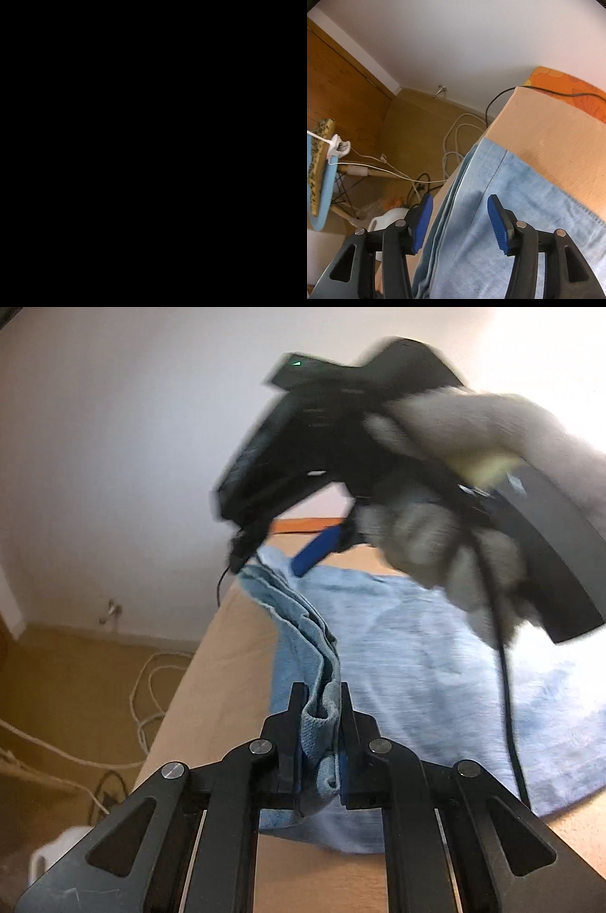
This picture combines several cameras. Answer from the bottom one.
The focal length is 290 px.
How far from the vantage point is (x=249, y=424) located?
1.341 ft

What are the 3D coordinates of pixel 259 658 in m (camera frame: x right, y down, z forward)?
(-0.035, 0.039, 0.230)

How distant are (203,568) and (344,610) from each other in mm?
434

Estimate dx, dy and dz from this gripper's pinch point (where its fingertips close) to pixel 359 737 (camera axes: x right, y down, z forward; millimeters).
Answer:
(10, 1, -49)

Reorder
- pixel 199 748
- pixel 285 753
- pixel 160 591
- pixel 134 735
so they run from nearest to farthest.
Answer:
pixel 285 753 < pixel 199 748 < pixel 134 735 < pixel 160 591

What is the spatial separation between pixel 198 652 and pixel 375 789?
20.8 centimetres

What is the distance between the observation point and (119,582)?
656mm

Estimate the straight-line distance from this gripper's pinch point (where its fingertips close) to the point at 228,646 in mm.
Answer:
134

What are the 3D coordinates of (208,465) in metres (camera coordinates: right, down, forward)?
(-0.177, -0.267, 0.460)

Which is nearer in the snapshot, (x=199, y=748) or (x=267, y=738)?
(x=267, y=738)

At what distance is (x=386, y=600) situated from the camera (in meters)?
0.28

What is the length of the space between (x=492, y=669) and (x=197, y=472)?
21.47 inches

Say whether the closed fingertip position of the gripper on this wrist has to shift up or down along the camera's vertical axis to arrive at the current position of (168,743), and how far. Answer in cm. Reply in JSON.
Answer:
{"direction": "down", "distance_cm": 5.3}

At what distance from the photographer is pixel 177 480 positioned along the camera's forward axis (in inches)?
18.99

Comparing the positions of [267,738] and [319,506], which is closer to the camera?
[267,738]

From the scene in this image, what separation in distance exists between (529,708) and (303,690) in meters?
0.19

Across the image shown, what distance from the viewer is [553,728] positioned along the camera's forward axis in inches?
5.68

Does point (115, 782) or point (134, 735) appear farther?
point (134, 735)

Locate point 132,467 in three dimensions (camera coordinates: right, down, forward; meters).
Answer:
(-0.355, -0.294, 0.462)

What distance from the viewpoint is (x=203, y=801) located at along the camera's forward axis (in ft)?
0.20

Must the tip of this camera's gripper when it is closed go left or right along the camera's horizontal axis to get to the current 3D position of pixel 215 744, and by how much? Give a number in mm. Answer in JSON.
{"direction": "left", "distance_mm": 67}

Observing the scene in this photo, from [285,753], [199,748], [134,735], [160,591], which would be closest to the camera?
[285,753]

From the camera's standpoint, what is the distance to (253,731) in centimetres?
17.7

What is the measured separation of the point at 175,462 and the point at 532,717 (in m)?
0.63

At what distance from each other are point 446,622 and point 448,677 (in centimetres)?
6.7

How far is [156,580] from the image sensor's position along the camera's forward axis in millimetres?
641

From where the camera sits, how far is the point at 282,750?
77 mm
